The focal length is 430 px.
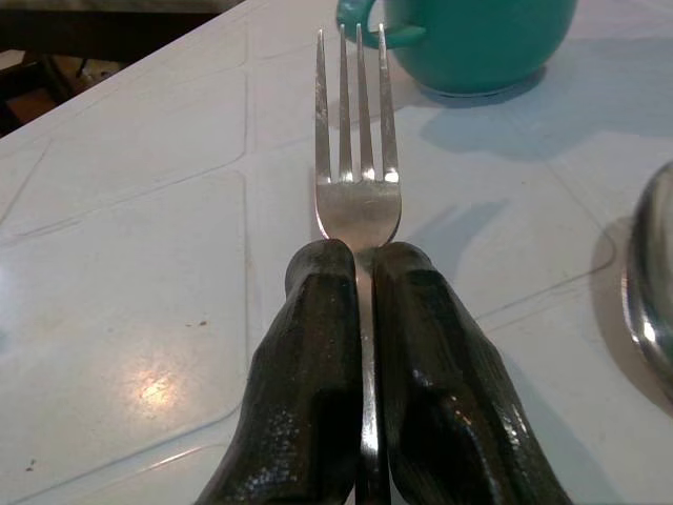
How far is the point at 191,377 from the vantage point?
4.28 inches

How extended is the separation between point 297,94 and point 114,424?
0.527 ft

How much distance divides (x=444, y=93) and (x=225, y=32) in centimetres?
19.0

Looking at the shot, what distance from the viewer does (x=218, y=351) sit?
0.112m

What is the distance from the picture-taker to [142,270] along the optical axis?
0.140 meters

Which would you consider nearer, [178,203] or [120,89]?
[178,203]

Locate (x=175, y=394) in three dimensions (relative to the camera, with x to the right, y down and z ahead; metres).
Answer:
(-0.040, 0.037, 0.107)

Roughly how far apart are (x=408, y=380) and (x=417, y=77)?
15.0cm

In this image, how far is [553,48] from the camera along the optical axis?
155 millimetres

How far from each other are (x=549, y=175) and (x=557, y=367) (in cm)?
6.6

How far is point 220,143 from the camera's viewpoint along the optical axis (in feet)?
0.613

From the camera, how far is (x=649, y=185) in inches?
4.55

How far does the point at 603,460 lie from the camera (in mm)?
82

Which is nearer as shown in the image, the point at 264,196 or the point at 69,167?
the point at 264,196

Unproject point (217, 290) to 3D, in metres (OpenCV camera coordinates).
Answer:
(-0.035, 0.013, 0.127)

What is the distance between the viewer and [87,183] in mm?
186

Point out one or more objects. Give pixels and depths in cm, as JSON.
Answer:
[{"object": "fork", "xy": [359, 208], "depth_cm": 12.9}]

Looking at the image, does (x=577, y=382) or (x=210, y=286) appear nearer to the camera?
(x=577, y=382)
